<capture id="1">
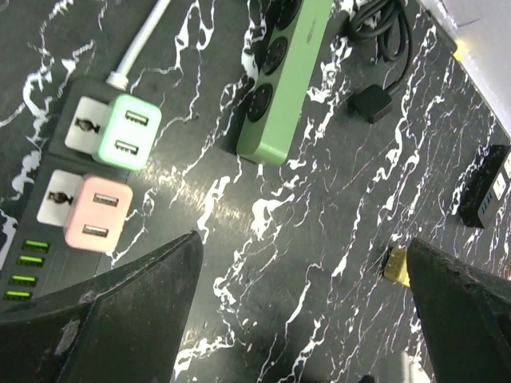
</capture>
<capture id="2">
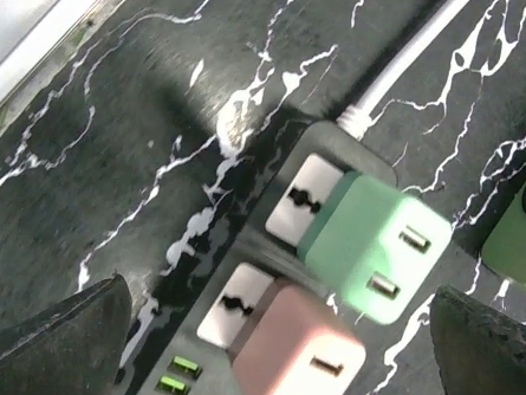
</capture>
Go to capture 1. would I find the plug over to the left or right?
left

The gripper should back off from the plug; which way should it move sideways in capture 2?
left

